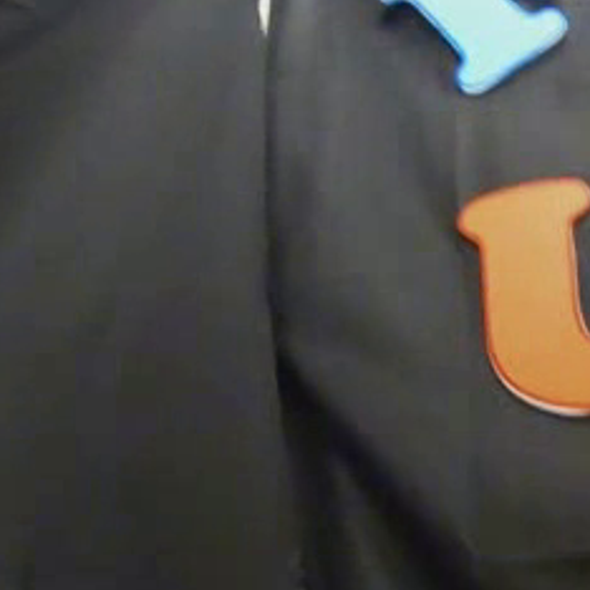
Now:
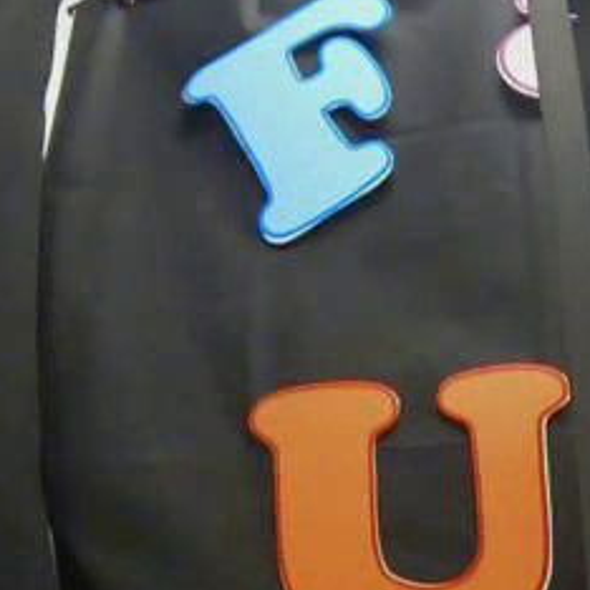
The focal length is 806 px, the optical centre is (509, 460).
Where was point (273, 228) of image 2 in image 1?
[469, 81]
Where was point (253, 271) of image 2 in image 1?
[453, 117]
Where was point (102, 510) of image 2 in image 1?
[321, 323]
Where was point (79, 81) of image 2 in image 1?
[284, 1]
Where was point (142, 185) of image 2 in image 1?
[349, 68]
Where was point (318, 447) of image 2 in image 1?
[521, 236]
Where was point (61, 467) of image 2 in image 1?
[283, 293]
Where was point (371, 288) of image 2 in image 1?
[558, 117]
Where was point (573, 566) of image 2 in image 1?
out of view
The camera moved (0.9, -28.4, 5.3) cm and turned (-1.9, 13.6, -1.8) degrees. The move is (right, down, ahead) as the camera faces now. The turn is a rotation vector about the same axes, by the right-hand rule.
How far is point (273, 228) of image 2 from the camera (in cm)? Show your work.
In image 1: (469, 81)
Lens distortion: too large to triangulate
Depth by eye: about 78.3 cm
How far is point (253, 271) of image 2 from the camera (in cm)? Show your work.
In image 1: (453, 117)
Lens distortion: too large to triangulate
Depth by eye: about 79.3 cm
